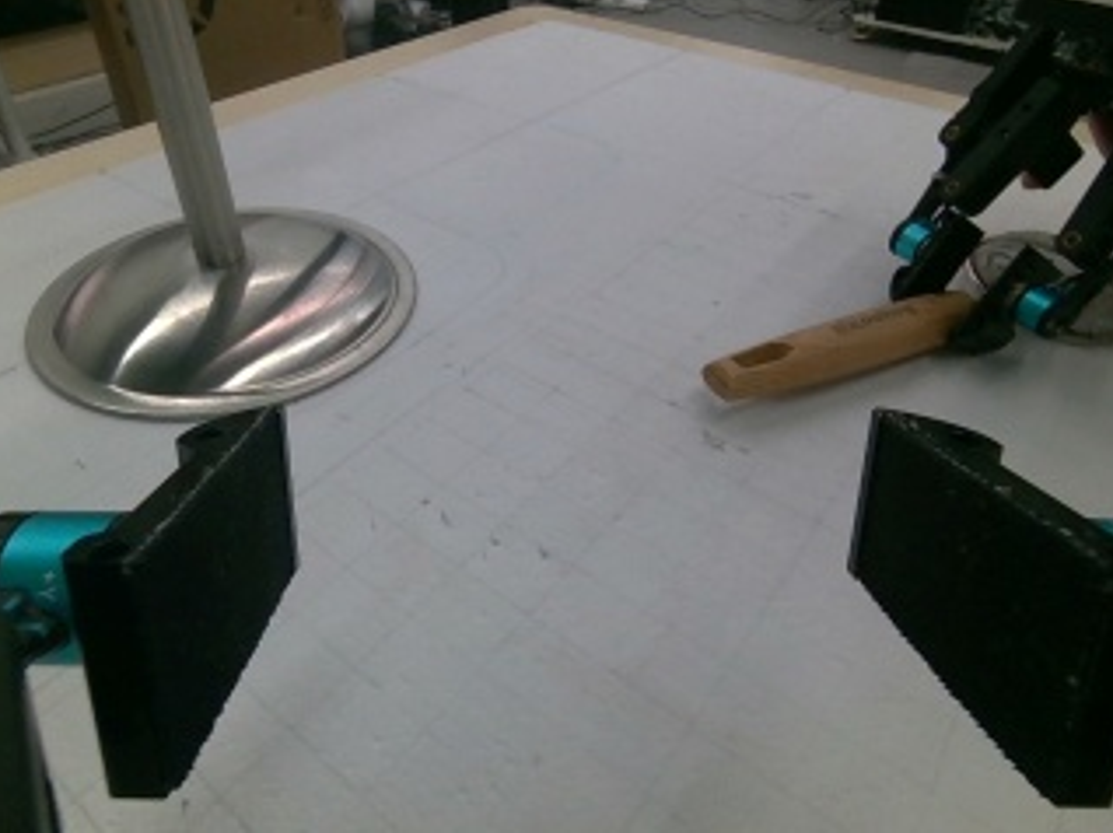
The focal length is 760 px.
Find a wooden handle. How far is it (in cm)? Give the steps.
Location: (873, 337)
Edges: (833, 323), (849, 377)
Apparent size = sqrt((849 - 833)^2 + (377 - 323)^2) = 56 px
Real size ≈ 2.0 cm
Distance = focal length * real size / apparent size = 760 * 2.0 / 56 = 27.1 cm
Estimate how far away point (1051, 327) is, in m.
0.26
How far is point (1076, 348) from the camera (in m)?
0.30
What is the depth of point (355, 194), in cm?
38.2
